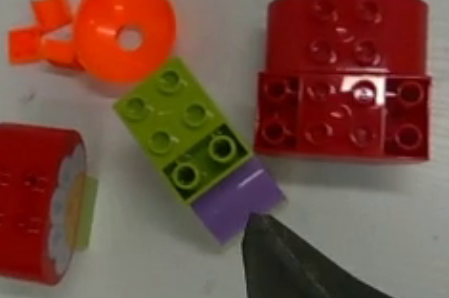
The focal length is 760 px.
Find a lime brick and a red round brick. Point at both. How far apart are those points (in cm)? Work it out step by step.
Lime brick: pixel (184, 128), depth ≈ 27.6 cm
Red round brick: pixel (27, 203), depth ≈ 29.0 cm
Gap in the image plane ≈ 6.5 cm
Depth gap = 29.0 - 27.6 = 1.4 cm
Total distance = sqrt(gap in the image plane^2 + depth gap^2) = sqrt(6.5^2 + 1.4^2) = 6.6 cm
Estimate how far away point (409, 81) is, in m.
0.28
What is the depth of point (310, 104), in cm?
28.4
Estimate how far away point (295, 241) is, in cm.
12.9
